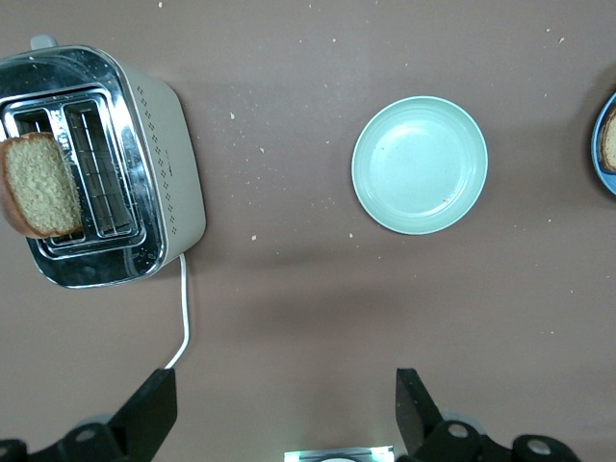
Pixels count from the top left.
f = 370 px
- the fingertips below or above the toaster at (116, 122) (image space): below
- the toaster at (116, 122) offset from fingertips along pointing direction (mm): 225
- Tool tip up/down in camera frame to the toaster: up
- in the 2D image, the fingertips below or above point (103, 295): below
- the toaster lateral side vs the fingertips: left
